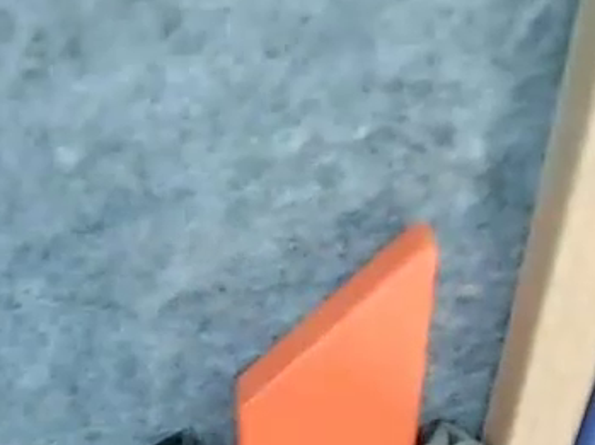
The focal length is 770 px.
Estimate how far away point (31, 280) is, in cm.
10.5
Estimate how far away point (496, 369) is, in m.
0.11
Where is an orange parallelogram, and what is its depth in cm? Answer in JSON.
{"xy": [329, 404], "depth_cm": 10.9}
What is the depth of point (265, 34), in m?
0.09
